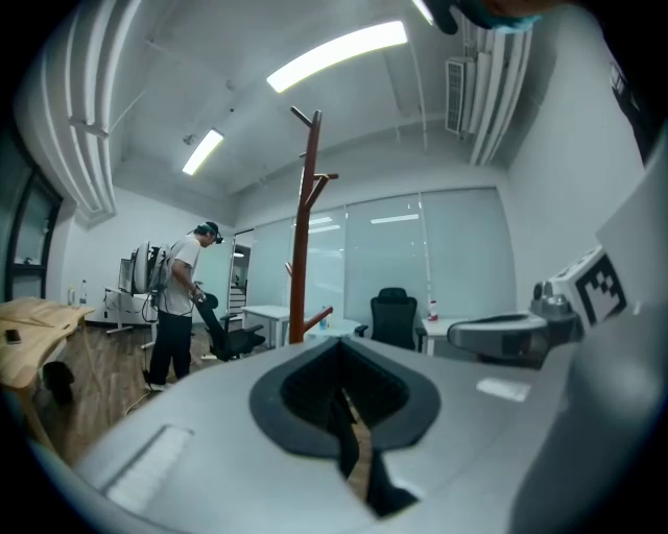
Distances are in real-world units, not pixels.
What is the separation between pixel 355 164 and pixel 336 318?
2.52 meters

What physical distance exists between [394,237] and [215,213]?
4.09 metres

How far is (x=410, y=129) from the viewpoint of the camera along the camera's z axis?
1990mm

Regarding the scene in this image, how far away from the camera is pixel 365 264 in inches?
83.72

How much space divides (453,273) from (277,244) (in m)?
2.89

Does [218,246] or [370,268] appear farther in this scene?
[218,246]

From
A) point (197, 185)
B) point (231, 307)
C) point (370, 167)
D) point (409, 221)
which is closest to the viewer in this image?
point (409, 221)

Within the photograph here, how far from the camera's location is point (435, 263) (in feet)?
5.73

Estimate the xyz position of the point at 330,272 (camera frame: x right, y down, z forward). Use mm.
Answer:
(-73, 150, 2324)

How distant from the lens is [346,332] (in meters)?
1.42

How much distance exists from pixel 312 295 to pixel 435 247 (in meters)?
1.86

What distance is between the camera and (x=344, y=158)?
2.56 metres

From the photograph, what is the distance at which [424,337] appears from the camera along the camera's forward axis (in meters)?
1.32

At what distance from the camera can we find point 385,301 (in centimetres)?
174.3

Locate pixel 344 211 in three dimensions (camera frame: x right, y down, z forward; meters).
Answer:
(0.153, -0.813, 2.403)

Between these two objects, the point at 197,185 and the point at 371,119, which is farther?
the point at 197,185

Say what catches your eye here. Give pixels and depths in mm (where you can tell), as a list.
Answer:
- rack [302,228]: 358 mm
- person [179,313]

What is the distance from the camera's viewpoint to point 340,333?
136.9cm
